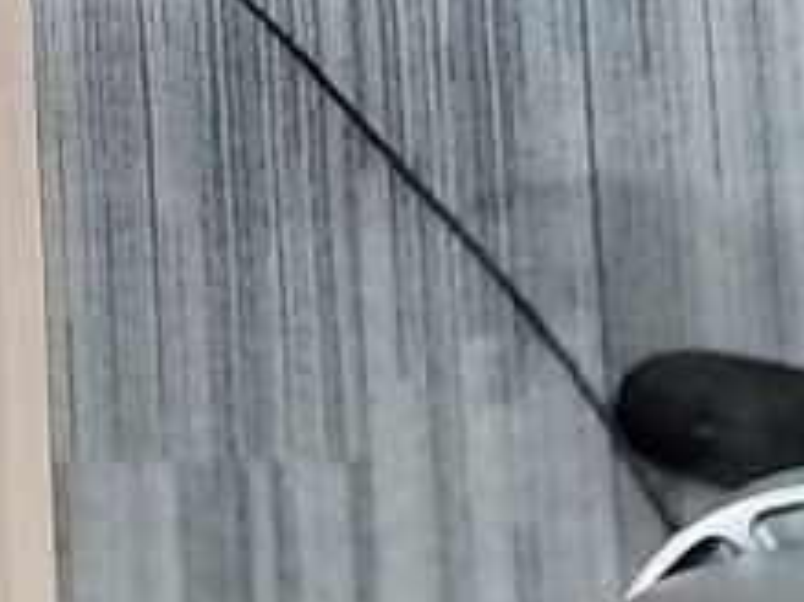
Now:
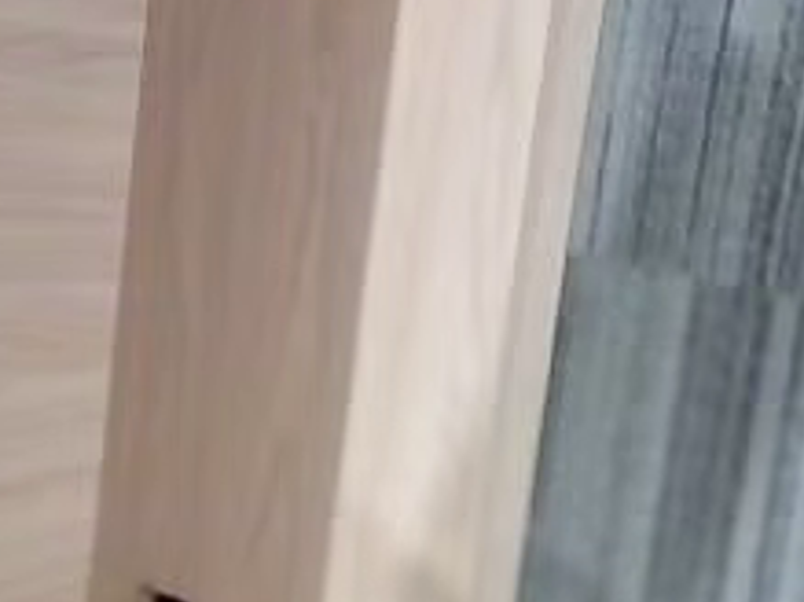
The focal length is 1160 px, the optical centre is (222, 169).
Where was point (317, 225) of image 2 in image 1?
out of view
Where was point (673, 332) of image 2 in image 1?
[168, 521]
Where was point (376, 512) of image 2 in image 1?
out of view
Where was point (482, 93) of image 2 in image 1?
out of view
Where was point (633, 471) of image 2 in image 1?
out of view
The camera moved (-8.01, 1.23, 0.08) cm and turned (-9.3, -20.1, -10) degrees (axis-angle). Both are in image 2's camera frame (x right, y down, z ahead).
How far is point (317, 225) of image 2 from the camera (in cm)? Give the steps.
In image 1: out of view, so can't triangulate
Depth ≈ 74.5 cm
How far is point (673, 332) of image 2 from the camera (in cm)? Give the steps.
In image 1: (168, 521)
Lens distortion: small
With the camera's turn undone = (168, 521) rotated by (9.3, 20.1, 10) degrees = (534, 353)
Parallax in x = 534 − 673 = -139 px
Pixels from centre = 534 − 222 = 312 px
Depth = (focal length × move right − pixels from centre × move ahead) ÷ parallax = (1160 × (-8.01) − 312 × 0.08) ÷ (-139) = (-9291.6 − 24.96) ÷ (-139) = -9316.56 ÷ (-139) = 67.0 cm
